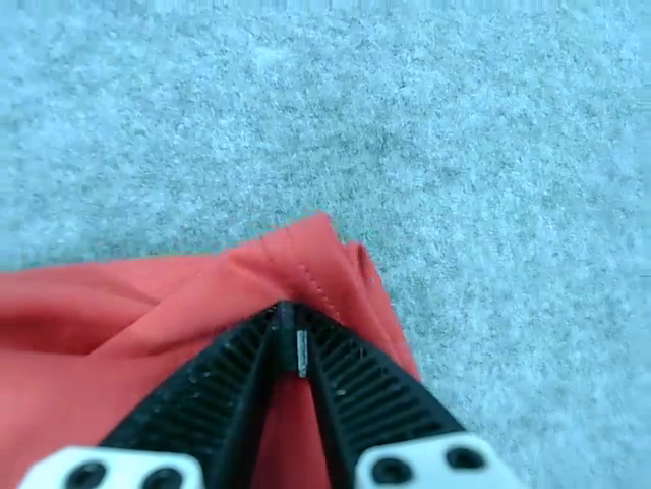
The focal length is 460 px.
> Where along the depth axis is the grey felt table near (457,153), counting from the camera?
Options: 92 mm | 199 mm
199 mm
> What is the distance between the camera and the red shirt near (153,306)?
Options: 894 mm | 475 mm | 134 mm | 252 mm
134 mm
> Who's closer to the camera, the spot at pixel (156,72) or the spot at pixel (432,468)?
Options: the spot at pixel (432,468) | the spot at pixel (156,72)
the spot at pixel (432,468)
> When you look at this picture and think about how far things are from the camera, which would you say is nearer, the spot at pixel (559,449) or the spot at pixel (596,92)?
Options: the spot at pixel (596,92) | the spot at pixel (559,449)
the spot at pixel (559,449)
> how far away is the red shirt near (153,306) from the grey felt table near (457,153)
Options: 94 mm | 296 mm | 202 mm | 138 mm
138 mm
